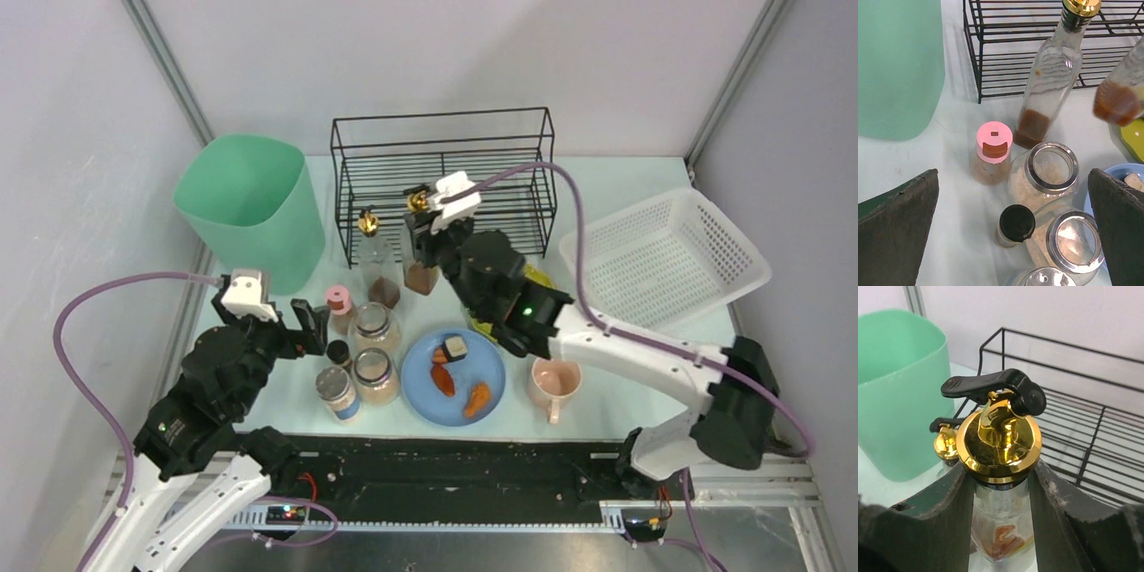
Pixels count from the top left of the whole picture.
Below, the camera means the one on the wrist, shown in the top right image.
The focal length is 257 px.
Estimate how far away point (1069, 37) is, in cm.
25.6
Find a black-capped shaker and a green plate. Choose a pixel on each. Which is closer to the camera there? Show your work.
Black-capped shaker: at (1017, 223), depth: about 28.6 cm
Green plate: at (1143, 134), depth: about 48.7 cm
Depths: 28.6 < 48.7
Closer: black-capped shaker
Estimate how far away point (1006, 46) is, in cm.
55.0
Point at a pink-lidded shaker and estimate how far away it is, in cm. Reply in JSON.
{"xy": [993, 152], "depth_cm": 32.4}
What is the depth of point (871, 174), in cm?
38.9
